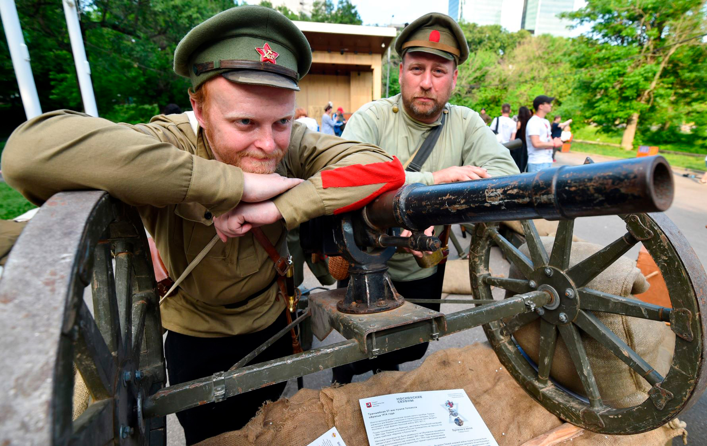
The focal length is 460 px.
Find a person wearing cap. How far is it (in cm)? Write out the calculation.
Position in the image: (446, 157)
Edges: (395, 369), (440, 16)
Apparent span = sqrt((440 - 395)^2 + (369 - 16)^2) = 356 px
Real span ≈ 134.0 cm
Distance = focal length * real span / apparent span = 460 * 134.0 / 356 = 173.1 cm
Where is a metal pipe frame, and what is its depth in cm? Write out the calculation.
Position in the image: (329, 356)
Edges: (142, 407), (549, 297)
Apparent span = sqrt((549 - 142)^2 + (407 - 297)^2) = 422 px
Real span ≈ 88.2 cm
Distance = focal length * real span / apparent span = 460 * 88.2 / 422 = 96.1 cm
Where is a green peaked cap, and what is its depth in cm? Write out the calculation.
Position in the image: (245, 49)
Edges: (174, 51), (310, 49)
Apparent span = sqrt((310 - 174)^2 + (51 - 49)^2) = 136 px
Real span ≈ 30.4 cm
Distance = focal length * real span / apparent span = 460 * 30.4 / 136 = 102.8 cm
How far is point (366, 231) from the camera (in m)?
1.12
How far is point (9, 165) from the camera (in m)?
0.79
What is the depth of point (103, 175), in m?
0.80
